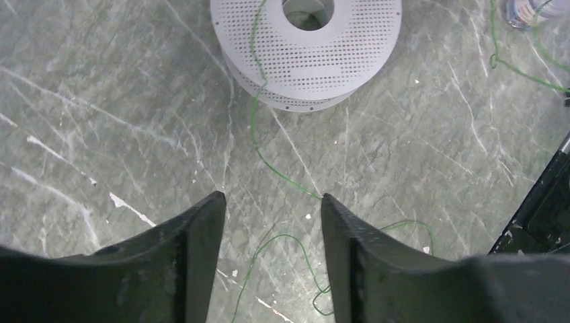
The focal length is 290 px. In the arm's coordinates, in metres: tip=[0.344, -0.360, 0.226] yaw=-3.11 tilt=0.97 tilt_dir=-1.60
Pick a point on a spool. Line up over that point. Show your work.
Spool: at (325, 40)
Spot straight below the gripper: (264, 190)
Gap right in the picture: about 0.058 m
Gap up in the picture: about 0.156 m
Picture right, in the arm's axes = (cos(yaw), sin(yaw)) = (cos(-3.11), sin(-3.11)) = (-1.000, -0.032)
Picture up, in the arm's axes = (-sin(yaw), cos(yaw)) = (0.032, -1.000)
Move = gap right * picture right + gap up * picture up = 0.058 * (-1.000, -0.032) + 0.156 * (0.032, -1.000) = (-0.053, -0.158) m
Target = tip + move = (0.344, -0.360) + (-0.053, -0.158) = (0.291, -0.518) m
Distance to move = sqrt((-0.053)^2 + (-0.158)^2) = 0.167 m
Already lined up (within 0.02 m)? 0.167 >= 0.02, so no
